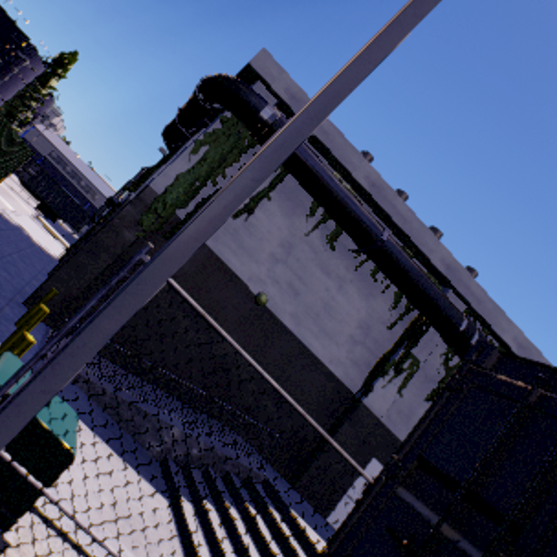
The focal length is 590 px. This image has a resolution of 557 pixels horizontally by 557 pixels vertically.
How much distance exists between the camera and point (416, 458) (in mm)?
4072

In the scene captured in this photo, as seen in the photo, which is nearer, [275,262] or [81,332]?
[81,332]

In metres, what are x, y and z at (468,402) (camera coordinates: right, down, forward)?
(1.23, 0.75, 4.06)

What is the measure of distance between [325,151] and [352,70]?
15.2m

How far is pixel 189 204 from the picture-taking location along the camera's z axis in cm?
1882

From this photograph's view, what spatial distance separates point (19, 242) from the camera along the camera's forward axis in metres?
27.8

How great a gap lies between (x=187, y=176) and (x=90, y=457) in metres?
9.18

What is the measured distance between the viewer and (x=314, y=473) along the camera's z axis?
20414mm

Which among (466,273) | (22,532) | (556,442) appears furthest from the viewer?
(466,273)

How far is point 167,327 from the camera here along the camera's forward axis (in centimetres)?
1902

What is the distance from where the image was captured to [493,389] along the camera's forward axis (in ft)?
12.9

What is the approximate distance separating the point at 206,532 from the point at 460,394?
9.94m

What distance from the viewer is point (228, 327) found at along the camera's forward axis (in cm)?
1960

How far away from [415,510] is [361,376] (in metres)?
17.6

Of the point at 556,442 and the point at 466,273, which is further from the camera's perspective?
the point at 466,273

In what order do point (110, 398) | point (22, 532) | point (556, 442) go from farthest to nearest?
point (110, 398) → point (22, 532) → point (556, 442)

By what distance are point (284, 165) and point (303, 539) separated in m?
10.1

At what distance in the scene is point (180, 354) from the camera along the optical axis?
63.0ft

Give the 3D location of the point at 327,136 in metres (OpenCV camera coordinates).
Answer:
(1.62, -4.82, 18.98)

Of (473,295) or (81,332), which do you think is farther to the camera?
(473,295)

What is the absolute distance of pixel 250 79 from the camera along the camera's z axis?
19068 millimetres

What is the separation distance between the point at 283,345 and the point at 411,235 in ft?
18.7

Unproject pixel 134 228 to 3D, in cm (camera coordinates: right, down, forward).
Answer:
(-439, -167, 1789)
